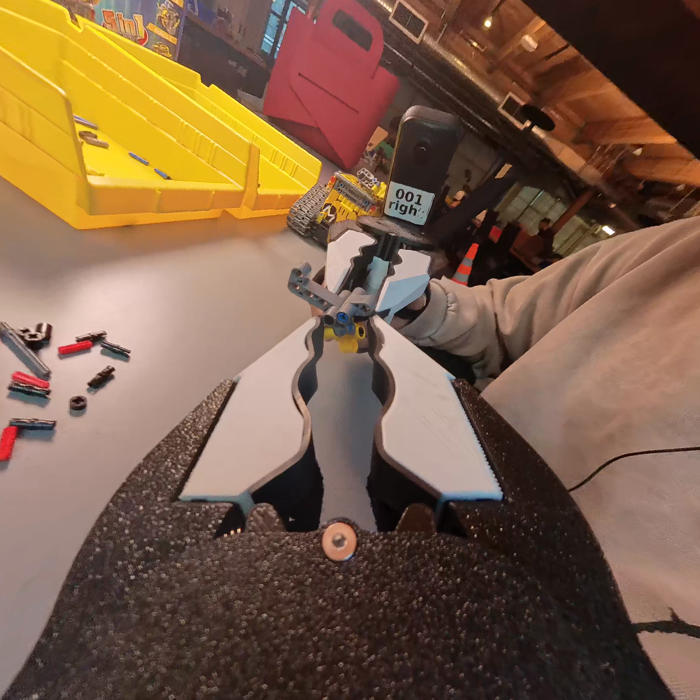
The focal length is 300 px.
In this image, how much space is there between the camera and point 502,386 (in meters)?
0.31

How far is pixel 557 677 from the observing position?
39mm

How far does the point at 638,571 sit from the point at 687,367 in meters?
0.13

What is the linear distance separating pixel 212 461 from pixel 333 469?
6.39 inches

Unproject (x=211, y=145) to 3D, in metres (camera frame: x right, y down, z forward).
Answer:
(-0.174, -0.258, 0.379)

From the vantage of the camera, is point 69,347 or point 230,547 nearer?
point 230,547

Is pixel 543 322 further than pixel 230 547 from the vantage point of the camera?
Yes

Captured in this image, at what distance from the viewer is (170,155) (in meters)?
0.40

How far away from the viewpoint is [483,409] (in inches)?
3.34

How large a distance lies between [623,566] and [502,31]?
6.84 metres

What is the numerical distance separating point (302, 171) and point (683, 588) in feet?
2.17

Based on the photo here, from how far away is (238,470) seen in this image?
2.67 inches

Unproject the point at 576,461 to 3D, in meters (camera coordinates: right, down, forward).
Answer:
(0.164, 0.080, 0.217)

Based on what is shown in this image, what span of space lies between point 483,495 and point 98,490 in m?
0.17

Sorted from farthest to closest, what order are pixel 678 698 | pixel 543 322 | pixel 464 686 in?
pixel 543 322 → pixel 678 698 → pixel 464 686

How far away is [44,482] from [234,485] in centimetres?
13.8

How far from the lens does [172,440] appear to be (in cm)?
7.5

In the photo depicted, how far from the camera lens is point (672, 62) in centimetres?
273.1

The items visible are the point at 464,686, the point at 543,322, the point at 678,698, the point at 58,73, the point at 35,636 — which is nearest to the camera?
the point at 464,686

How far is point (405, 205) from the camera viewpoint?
266mm

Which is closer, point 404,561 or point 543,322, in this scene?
point 404,561

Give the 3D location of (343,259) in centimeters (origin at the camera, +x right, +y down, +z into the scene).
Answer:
(-0.4, -5.5, 18.2)

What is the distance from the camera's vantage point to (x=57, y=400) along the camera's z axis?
0.16 metres
